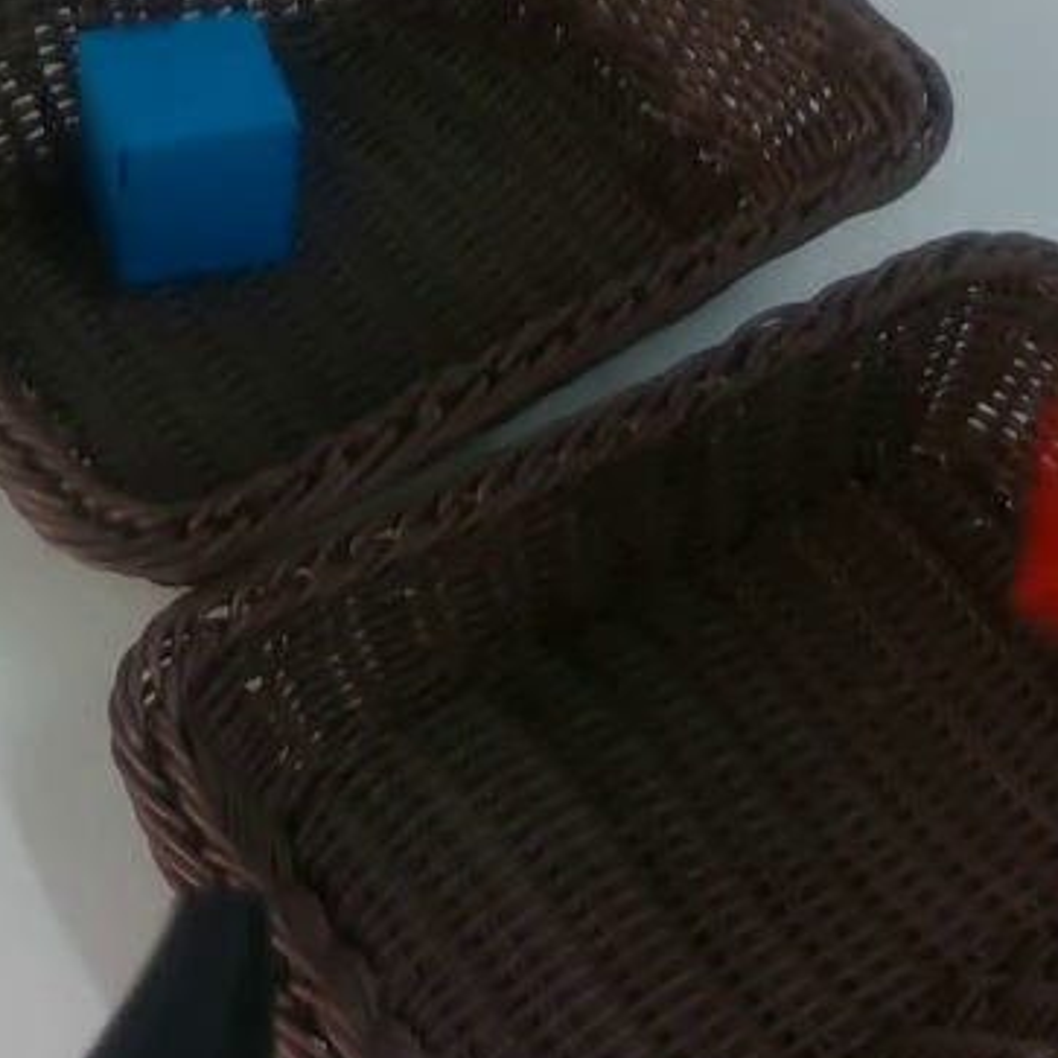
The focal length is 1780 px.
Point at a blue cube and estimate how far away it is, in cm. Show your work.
Position in the image: (187, 109)
Edges: (176, 24), (208, 275)
Span in the image = sqrt((208 - 176)^2 + (275 - 24)^2) = 253 px
Real span: about 6.8 cm
Distance = focal length * real span / span in the image = 1780 * 6.8 / 253 = 47.8 cm
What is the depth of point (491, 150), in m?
0.545
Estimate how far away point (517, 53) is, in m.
0.568
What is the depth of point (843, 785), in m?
0.448
